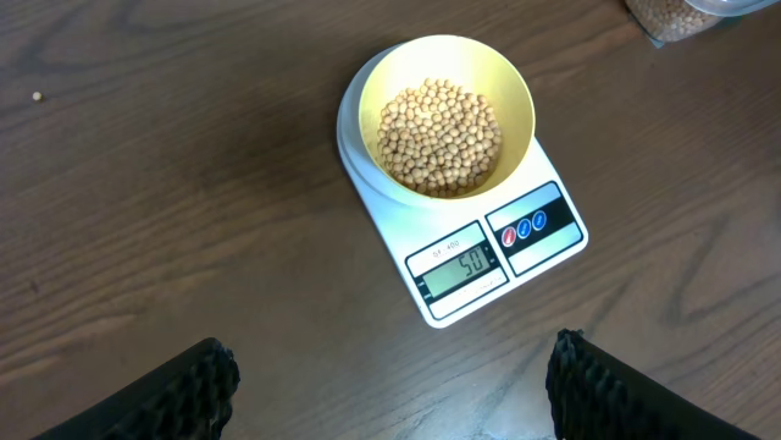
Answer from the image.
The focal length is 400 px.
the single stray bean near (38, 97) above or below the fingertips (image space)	above
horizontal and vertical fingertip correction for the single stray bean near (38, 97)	left by 311 mm and up by 18 mm
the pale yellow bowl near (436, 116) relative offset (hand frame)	right by 33 mm, up by 10 mm and forward by 237 mm
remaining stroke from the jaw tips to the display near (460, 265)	193 mm
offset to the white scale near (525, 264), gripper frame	right by 105 mm, down by 98 mm and forward by 198 mm
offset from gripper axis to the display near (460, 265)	right by 53 mm and down by 96 mm
